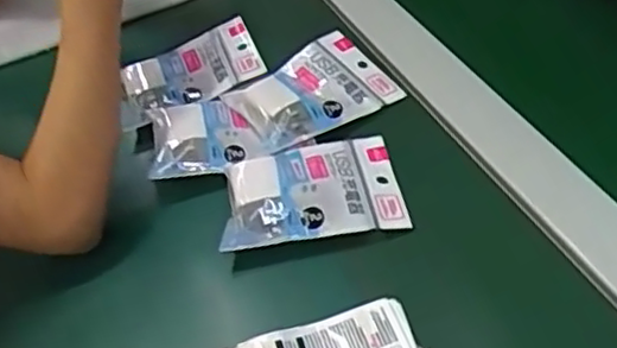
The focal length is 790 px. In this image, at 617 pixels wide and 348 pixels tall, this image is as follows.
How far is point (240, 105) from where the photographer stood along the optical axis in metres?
0.676

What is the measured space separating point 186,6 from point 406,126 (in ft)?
1.012

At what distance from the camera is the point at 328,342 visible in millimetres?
502

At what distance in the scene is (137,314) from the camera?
0.665 m

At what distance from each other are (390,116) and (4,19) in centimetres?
43.6

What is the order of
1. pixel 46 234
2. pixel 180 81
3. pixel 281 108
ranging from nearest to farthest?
pixel 46 234 → pixel 281 108 → pixel 180 81

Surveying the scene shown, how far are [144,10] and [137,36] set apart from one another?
0.165ft

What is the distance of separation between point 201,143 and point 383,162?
0.478 ft

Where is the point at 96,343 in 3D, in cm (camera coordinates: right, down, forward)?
(-18.0, 14.4, 66.9)

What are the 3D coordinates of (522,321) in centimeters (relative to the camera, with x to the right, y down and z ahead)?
(17.9, 12.3, 66.5)

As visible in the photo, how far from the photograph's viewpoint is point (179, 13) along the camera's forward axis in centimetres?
81.0

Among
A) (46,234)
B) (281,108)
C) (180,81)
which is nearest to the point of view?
(46,234)

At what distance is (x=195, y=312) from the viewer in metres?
0.667

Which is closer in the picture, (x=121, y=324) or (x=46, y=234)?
(x=46, y=234)

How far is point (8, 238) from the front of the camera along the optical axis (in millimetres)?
574

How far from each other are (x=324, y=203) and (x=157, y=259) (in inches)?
6.40

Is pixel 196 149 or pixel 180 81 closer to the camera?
pixel 196 149

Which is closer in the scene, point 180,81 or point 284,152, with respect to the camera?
point 284,152

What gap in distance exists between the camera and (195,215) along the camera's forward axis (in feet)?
2.072

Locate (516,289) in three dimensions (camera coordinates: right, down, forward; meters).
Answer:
(0.169, 0.094, 0.647)

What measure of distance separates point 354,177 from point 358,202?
0.029m

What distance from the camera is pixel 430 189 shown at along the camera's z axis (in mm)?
588

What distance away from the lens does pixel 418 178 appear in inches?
23.29
